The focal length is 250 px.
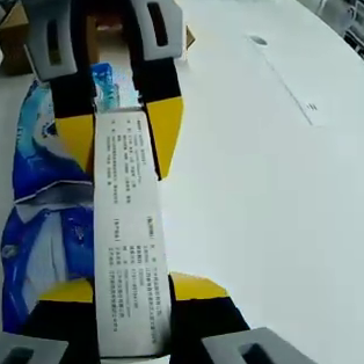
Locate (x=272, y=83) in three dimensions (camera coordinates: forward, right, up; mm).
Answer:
(391, 167, 169)

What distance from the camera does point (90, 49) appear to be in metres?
0.308

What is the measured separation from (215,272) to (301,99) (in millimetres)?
343

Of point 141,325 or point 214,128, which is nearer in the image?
point 141,325

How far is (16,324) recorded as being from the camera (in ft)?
0.410

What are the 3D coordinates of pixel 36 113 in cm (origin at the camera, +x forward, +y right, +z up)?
(23.0, -16.0, 7.8)

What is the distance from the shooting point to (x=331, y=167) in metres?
0.323

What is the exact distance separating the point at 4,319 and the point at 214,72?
1.385 ft

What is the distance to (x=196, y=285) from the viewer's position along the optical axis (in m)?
0.095

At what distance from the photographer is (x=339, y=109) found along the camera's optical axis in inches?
16.14

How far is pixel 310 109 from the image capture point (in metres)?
0.380

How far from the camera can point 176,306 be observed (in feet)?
0.263

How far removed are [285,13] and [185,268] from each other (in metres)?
0.901

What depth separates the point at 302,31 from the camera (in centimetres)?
60.2

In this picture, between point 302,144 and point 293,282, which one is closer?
point 293,282

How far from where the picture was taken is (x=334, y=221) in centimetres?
27.9

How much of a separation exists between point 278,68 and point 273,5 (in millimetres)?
524

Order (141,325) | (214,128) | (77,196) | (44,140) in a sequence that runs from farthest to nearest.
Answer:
(214,128) → (44,140) → (77,196) → (141,325)

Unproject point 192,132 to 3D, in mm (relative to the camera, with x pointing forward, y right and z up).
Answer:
(298, 15, 60)

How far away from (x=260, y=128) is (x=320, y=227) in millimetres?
157

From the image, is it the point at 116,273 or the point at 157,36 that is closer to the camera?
the point at 116,273

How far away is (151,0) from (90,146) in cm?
8.8

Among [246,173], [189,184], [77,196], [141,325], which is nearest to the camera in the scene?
[141,325]
